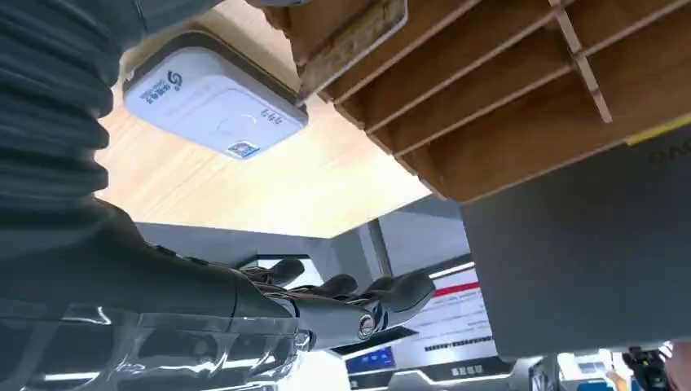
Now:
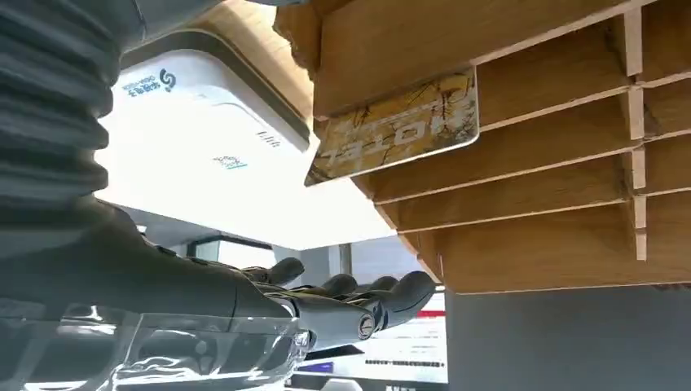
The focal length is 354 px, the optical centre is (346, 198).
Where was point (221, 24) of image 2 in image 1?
[207, 22]
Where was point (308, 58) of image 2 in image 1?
[280, 20]
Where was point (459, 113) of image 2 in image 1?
[394, 11]
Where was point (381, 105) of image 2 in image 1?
[343, 33]
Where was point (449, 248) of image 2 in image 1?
[447, 166]
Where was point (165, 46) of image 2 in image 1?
[169, 50]
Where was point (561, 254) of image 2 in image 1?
[543, 140]
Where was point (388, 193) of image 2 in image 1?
[375, 117]
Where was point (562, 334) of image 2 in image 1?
[576, 227]
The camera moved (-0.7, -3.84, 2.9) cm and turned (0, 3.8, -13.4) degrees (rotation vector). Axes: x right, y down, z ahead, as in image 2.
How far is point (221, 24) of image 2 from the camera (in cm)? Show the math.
Same point in image 1: (207, 22)
Lens distortion: small
With the camera's turn undone = (207, 22) rotated by (0, -3.8, 13.4) degrees = (226, -13)
Disparity in y = -13 − 24 = -37 px
Pixels from centre = -13 − 198 = -211 px
Depth = (focal length × move down − pixels from centre × move ahead) ÷ disparity = (354 × (-3.84) − (-211) × 2.9) ÷ (-37) = (-1359.36 − (-611.9)) ÷ (-37) = -747.46 ÷ (-37) = 20.2 cm
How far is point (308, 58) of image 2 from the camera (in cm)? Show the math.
Same point in image 1: (280, 20)
Lens distortion: small
With the camera's turn undone = (280, 20) rotated by (0, -3.8, 13.4) degrees = (299, 5)
Disparity in y = 5 − 58 = -53 px
Pixels from centre = 5 − 198 = -193 px
Depth = (focal length × move down − pixels from centre × move ahead) ÷ disparity = (354 × (-3.84) − (-193) × 2.9) ÷ (-53) = (-1359.36 − (-559.7)) ÷ (-53) = -799.66 ÷ (-53) = 15.1 cm
